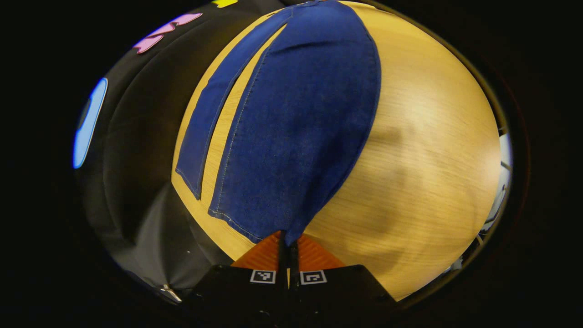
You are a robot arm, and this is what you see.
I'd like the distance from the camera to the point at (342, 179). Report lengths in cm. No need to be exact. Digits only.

12

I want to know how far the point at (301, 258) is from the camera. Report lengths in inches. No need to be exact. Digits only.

3

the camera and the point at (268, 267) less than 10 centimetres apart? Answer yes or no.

Yes

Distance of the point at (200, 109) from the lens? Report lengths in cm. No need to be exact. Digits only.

28

